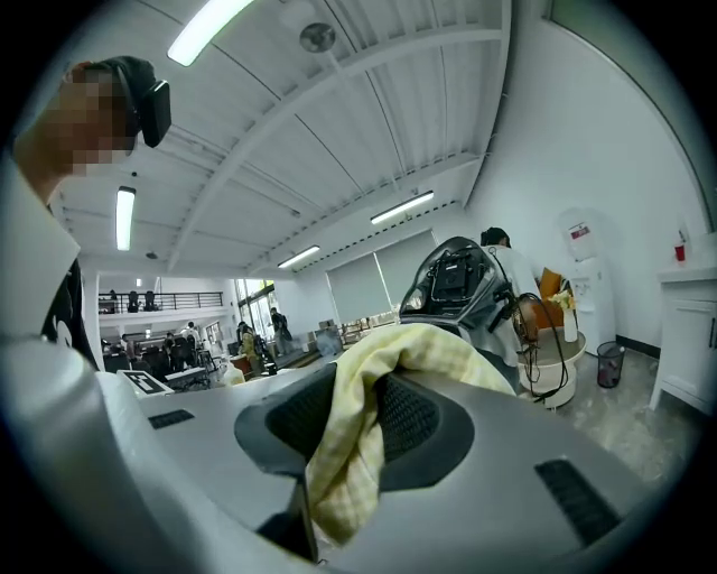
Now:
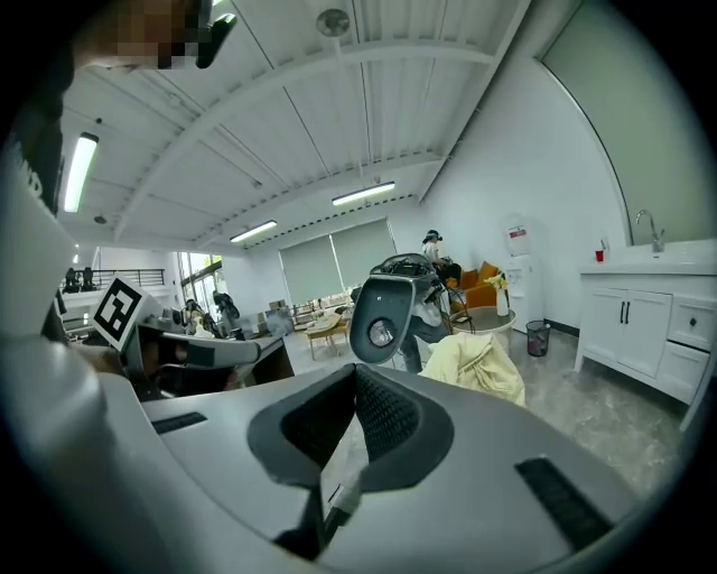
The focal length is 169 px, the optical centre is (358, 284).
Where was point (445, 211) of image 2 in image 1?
[494, 214]
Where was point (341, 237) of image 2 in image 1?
[385, 253]
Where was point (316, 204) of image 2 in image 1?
[356, 225]
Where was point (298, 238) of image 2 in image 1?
[343, 258]
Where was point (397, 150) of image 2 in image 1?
[429, 157]
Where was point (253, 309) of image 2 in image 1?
[304, 329]
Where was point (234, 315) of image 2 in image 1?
[286, 336]
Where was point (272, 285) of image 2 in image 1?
[321, 305]
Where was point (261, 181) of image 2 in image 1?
[298, 209]
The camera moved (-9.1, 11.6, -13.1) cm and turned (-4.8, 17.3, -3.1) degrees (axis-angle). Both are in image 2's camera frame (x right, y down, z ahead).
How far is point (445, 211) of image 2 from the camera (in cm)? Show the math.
In image 1: (494, 214)
Lens distortion: too large to triangulate
Depth ≈ 317.7 cm
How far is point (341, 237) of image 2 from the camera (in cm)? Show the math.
In image 1: (385, 253)
Lens distortion: small
Without the rotation = (385, 253) rotated by (4.8, -17.3, 3.1) degrees = (336, 238)
Shift in x = 336 − 341 = -5 px, too small to triangulate
Depth ≈ 445.5 cm
